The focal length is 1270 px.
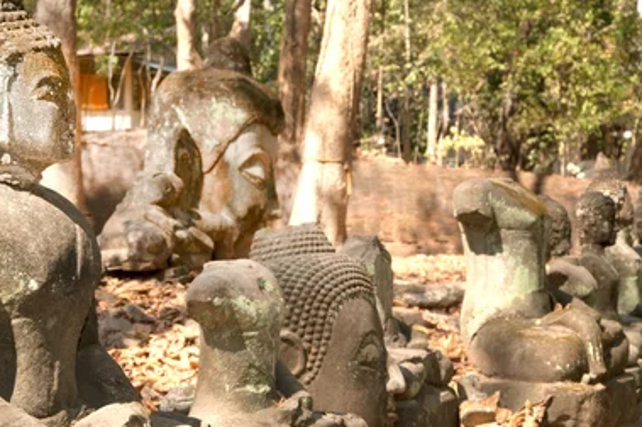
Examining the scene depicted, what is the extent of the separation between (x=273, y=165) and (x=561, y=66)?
1206cm

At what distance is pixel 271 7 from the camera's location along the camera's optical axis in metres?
32.4

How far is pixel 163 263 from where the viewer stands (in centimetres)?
978

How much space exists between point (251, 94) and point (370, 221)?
416 inches

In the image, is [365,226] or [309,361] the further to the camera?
[365,226]

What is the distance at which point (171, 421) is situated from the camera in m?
4.04

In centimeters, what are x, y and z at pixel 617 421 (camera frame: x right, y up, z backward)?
(192, -135, -828)

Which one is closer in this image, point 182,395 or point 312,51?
point 182,395

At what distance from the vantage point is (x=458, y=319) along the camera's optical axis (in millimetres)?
10148

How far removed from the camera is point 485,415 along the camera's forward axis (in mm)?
7567

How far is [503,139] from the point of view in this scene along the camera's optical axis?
24.1 metres

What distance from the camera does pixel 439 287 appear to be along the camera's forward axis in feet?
36.7

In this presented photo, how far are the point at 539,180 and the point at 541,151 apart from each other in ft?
18.0

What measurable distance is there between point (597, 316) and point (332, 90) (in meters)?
3.84

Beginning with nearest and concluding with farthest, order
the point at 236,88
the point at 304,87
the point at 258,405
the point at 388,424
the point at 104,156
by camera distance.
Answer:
the point at 258,405 < the point at 388,424 < the point at 236,88 < the point at 304,87 < the point at 104,156

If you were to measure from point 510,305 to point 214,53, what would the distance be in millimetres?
4236

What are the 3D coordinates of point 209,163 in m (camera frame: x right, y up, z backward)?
(-0.91, 0.41, -10.38)

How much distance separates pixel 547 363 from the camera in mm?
7803

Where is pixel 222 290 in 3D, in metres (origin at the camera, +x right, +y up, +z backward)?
(-0.35, -0.27, -4.52)

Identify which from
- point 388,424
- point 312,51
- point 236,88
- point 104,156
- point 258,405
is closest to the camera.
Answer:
point 258,405

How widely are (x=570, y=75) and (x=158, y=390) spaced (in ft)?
51.0

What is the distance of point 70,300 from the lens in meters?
3.66

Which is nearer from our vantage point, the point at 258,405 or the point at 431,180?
the point at 258,405
